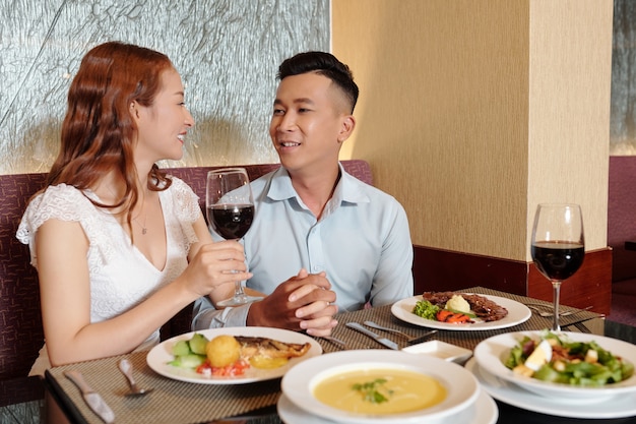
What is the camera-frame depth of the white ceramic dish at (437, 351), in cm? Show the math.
Opposite edges: (408, 346), (468, 360)
Real size across the line of sight ≈ 11.4 cm
Size in pixels = √((468 − 408)² + (360 − 346)²) = 62 px
Focal length ≈ 610 px
Distance = focal length × real size ÷ size in pixels = 610 × 11.4 ÷ 62 = 112.2 cm
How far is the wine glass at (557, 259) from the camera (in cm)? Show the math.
Opposite edges: (557, 203), (557, 331)
Real size across the line of sight ≈ 24.3 cm
Size in pixels = 331 − 203 = 128 px
Distance = focal length × real size ÷ size in pixels = 610 × 24.3 ÷ 128 = 115.8 cm
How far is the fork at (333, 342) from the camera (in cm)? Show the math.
Opposite edges: (321, 336), (345, 349)
Real size across the line of sight ≈ 5.5 cm
Size in pixels = √((345 − 321)² + (349 − 336)²) = 27 px
Distance = focal length × real size ÷ size in pixels = 610 × 5.5 ÷ 27 = 124.3 cm
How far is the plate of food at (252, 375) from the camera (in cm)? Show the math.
Opposite edges: (146, 360), (322, 350)
Real size across the line of sight ≈ 31.2 cm
Size in pixels = √((322 − 146)² + (360 − 350)²) = 176 px
Distance = focal length × real size ÷ size in pixels = 610 × 31.2 ÷ 176 = 108.1 cm
